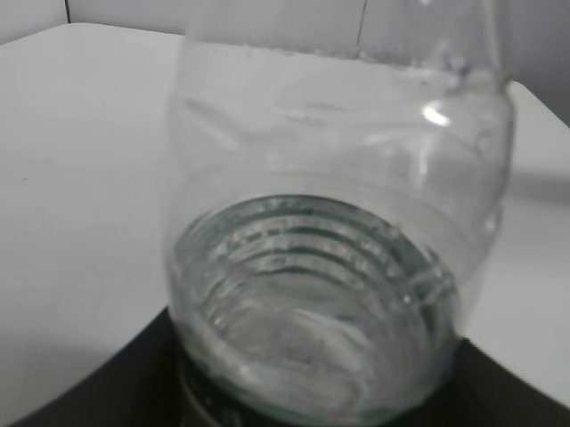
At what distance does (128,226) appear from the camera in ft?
0.748

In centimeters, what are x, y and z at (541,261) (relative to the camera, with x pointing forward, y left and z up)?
(23.2, -13.5, -3.3)

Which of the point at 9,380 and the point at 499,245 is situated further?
the point at 499,245

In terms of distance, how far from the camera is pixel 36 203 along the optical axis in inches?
9.34

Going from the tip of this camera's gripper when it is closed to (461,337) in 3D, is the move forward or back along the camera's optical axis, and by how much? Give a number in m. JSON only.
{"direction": "forward", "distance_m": 0.064}

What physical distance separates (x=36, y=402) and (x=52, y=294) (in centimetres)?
5.0

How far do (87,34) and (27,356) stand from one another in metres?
0.449

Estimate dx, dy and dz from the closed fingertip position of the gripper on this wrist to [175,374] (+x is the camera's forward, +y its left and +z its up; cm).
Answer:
(-2.3, 2.7, -0.3)

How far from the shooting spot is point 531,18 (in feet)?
1.645

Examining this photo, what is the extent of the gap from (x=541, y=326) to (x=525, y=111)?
285 millimetres

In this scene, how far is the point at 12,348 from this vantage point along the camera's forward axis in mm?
163

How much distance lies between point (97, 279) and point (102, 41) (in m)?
0.384

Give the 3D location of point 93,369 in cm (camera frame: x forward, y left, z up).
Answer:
(16.0, 6.9, -6.2)

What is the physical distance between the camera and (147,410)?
0.079 meters

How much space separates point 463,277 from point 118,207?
18.4 cm

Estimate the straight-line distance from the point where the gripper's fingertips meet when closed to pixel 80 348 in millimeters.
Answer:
95

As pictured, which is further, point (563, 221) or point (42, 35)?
point (42, 35)

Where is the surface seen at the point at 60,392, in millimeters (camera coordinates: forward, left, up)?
(151, 77, -66)

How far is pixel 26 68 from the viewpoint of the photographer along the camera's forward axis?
40.2cm

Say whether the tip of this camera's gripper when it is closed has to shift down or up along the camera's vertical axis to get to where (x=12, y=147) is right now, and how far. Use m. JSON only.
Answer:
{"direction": "up", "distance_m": 0.069}

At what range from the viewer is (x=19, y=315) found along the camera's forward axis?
176 mm

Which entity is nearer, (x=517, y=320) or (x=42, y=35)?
(x=517, y=320)

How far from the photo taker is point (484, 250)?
23.8cm

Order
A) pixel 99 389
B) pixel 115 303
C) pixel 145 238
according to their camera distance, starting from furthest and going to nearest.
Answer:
pixel 145 238 → pixel 115 303 → pixel 99 389

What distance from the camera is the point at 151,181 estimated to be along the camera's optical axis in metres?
0.265

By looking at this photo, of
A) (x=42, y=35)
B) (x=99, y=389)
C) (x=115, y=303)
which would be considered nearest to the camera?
(x=99, y=389)

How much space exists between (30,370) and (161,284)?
58 millimetres
